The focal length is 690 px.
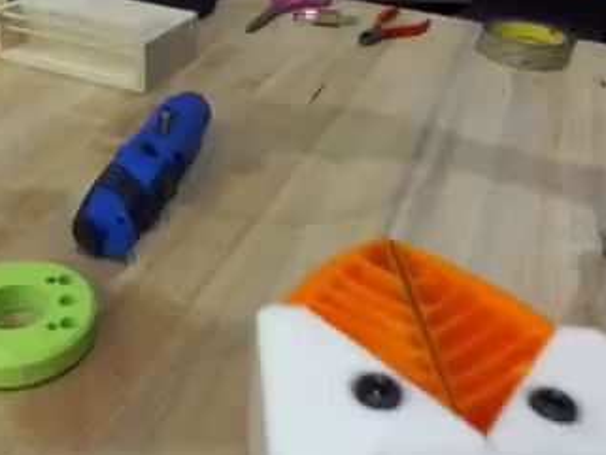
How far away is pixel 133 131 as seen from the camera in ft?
1.941

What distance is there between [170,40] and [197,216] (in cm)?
26.4

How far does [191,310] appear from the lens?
1.355 feet

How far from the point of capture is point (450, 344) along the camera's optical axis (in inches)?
5.31

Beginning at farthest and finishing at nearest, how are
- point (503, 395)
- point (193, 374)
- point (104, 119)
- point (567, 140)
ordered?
1. point (567, 140)
2. point (104, 119)
3. point (193, 374)
4. point (503, 395)

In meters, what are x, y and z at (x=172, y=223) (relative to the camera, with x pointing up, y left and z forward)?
(0.003, 0.093, 0.485)

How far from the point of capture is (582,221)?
0.549m

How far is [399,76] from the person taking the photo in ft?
2.490

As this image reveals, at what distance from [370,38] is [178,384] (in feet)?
1.903

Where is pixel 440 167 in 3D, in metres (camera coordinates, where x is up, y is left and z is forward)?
(0.051, -0.115, 0.597)

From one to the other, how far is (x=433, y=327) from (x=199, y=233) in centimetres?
35.4

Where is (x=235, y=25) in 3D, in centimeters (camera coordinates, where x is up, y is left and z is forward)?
(25.3, 8.6, 85.0)

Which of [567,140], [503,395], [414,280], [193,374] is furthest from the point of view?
[567,140]

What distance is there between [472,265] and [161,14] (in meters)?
0.420

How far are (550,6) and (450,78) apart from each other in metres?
1.802

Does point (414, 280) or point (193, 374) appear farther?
point (193, 374)

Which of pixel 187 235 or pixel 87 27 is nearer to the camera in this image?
pixel 187 235

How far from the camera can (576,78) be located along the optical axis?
0.801m

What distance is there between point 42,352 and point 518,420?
287 millimetres

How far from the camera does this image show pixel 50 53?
26.99 inches

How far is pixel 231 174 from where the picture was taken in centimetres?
54.8

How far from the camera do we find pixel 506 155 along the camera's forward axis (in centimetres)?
62.6

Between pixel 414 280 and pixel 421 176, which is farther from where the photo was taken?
pixel 421 176
